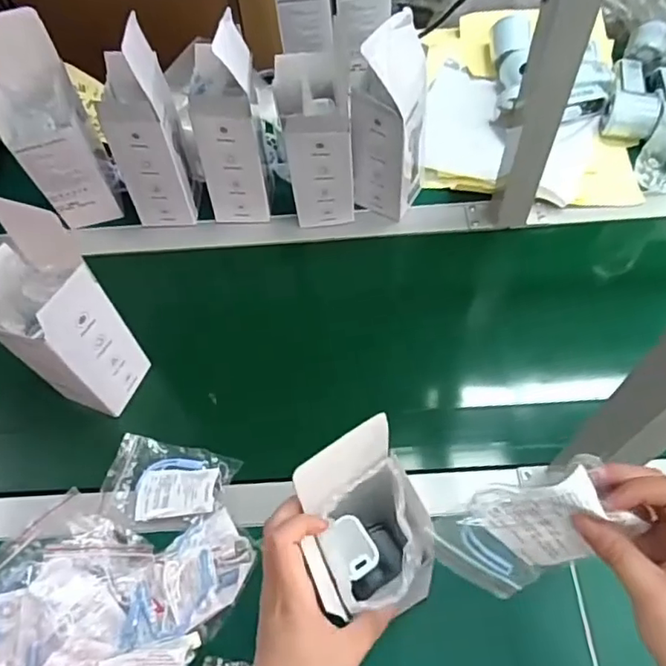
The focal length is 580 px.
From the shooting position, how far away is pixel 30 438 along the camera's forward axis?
0.694 meters

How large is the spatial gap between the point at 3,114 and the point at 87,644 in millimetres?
521

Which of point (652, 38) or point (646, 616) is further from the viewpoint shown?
point (652, 38)

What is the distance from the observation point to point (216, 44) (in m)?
0.552

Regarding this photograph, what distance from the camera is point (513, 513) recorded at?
341 millimetres

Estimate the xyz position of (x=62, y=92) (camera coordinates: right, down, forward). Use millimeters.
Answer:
(-285, -254, 610)

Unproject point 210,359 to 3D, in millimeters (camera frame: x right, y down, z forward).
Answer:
(-168, 36, 796)

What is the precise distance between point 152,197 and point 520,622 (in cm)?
60.3

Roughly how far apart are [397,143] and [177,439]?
47.5 centimetres

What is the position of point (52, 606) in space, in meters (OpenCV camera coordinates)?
(-0.235, 0.229, 0.484)

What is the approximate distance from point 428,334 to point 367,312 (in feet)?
0.370

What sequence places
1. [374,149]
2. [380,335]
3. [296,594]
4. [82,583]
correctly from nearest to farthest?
1. [296,594]
2. [82,583]
3. [374,149]
4. [380,335]

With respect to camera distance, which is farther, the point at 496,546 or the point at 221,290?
the point at 221,290

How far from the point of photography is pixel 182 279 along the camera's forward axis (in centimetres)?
75.3

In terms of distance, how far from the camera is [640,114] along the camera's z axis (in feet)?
2.484

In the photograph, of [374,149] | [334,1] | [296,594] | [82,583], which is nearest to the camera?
[296,594]

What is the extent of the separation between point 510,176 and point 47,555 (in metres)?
0.609

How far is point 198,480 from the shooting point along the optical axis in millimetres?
574

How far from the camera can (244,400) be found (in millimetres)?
829

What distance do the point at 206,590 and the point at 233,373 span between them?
346 millimetres

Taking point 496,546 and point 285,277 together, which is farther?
point 285,277

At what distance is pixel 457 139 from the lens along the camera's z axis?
832 millimetres

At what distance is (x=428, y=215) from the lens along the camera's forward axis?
0.732 meters
